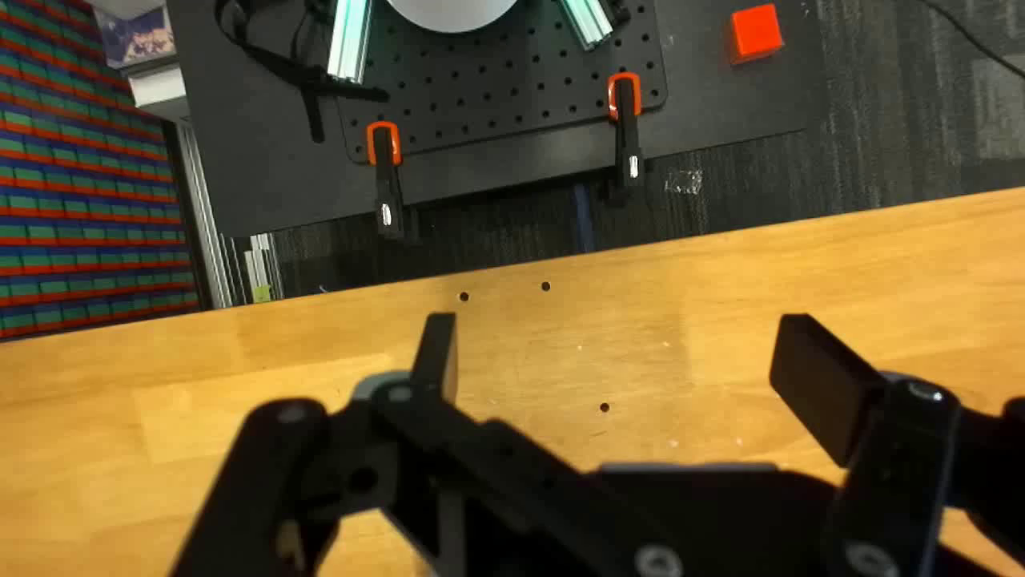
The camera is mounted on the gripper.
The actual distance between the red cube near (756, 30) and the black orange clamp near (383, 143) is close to 0.359 meters.
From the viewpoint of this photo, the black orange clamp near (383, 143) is 0.557 meters away.
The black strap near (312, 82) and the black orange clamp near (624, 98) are 0.300 meters apart.
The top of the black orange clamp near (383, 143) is 0.024 meters above the table.
